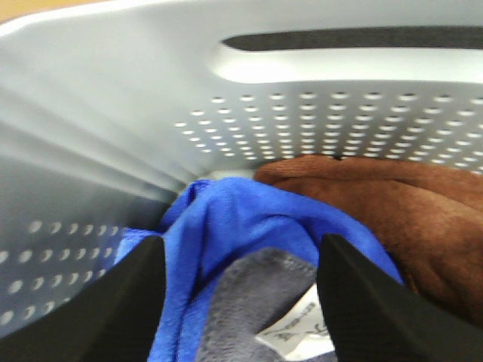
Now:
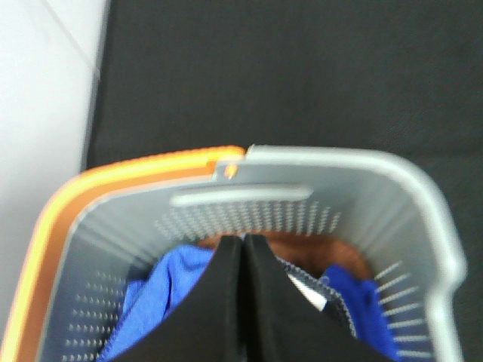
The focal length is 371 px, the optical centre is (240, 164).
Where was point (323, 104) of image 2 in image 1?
out of view
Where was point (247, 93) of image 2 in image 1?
out of view
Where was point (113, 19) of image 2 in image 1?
out of view
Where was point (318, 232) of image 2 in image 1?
out of view
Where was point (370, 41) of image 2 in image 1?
out of view
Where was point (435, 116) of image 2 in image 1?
out of view
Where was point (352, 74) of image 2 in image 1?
out of view
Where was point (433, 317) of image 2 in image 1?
out of view
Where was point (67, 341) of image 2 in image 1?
out of view
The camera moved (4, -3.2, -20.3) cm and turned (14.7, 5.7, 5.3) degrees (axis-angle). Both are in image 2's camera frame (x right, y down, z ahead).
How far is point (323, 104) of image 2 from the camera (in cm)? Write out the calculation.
In image 1: out of view, so can't triangulate
Depth ≈ 49.3 cm
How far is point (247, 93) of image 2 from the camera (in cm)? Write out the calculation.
In image 1: out of view, so can't triangulate
Depth ≈ 51.5 cm
